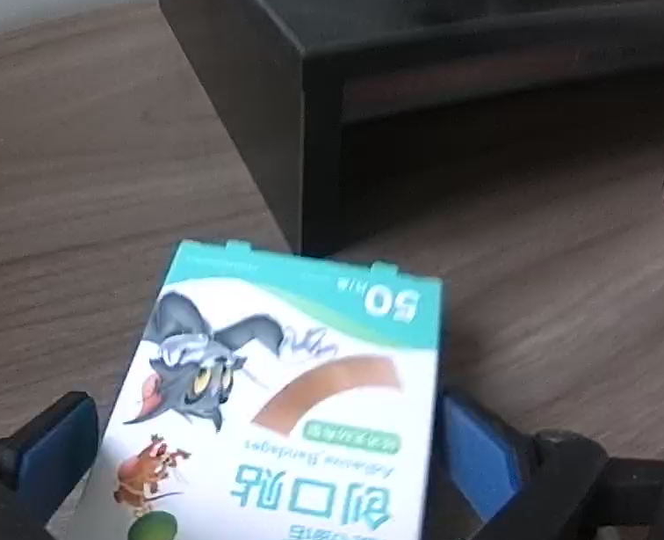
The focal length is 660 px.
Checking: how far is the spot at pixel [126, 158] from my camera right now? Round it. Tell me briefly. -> Approximately 0.24 metres.
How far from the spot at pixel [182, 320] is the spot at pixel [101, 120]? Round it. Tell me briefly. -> It comes to 0.14 metres.
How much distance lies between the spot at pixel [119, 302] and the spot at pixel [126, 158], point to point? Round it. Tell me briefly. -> Just about 0.07 metres.
